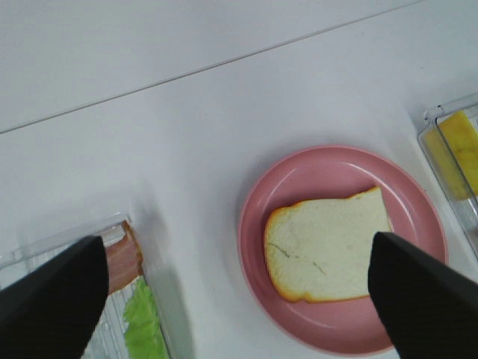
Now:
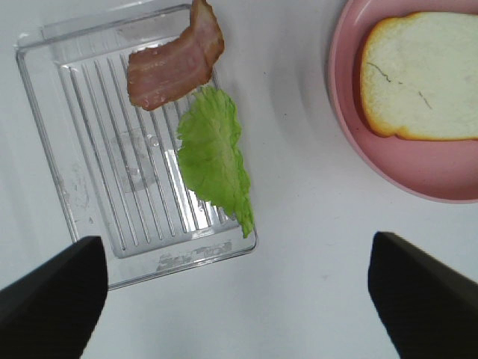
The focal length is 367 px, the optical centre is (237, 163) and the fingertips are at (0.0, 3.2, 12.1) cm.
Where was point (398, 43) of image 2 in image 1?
[289, 226]
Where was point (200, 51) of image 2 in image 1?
[131, 256]
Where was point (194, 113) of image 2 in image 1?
[136, 298]
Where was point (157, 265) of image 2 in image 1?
out of view
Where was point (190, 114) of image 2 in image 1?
[133, 300]
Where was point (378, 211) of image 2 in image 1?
out of view
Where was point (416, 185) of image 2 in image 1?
[328, 343]
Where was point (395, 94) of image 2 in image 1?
[294, 266]
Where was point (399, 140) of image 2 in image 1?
[307, 304]
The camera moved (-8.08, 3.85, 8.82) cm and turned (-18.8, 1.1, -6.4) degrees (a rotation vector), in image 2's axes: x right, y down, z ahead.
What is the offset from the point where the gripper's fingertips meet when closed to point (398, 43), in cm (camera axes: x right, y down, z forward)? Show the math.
Same point in image 1: (289, 226)
Lens distortion: small
With the camera's turn undone = (289, 226) rotated by (18.8, -1.1, 6.4) degrees = (281, 110)
Parallax in x = 281 - 398 = -117 px
Pixels from centre = 281 - 237 = 44 px
Depth = (focal length * move right - pixels from centre * move ahead) / parallax = (367 * (-8.08) - 44 * 8.82) / (-117) = (-2965.36 - 388.08) / (-117) = -3353.44 / (-117) = 28.7 cm
Right of the camera: about 12.4 cm
Down from the camera: about -9.2 cm
From the fingertips = (right, down, depth) - fingertips = (12.4, -9.2, 28.7) - (0.0, 3.2, 12.1) = (12.4, -12.4, 16.6) cm
Between the fingers? no
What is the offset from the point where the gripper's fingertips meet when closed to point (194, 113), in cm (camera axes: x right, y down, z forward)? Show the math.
Same point in image 1: (136, 298)
Lens distortion: small
With the camera's turn undone = (136, 298) rotated by (18.8, -1.1, 6.4) degrees = (127, 161)
Parallax in x = 127 - 194 = -67 px
Pixels from centre = 127 - 237 = -110 px
Depth = (focal length * move right - pixels from centre * move ahead) / parallax = (367 * (-8.08) - (-110) * 8.82) / (-67) = (-2965.36 - (-970.2)) / (-67) = -1995.16 / (-67) = 29.8 cm
Right of the camera = (x - centre x) * depth / focal length = (194 - 237) * 29.8 / 367 = -3.5 cm
Down from the camera = (y - centre y) * depth / focal length = (113 - 163) * 29.8 / 367 = -4.1 cm
From the fingertips = (right, down, depth) - fingertips = (-3.5, -4.1, 29.8) - (0.0, 3.2, 12.1) = (-3.5, -7.3, 17.7) cm
Between the fingers? no
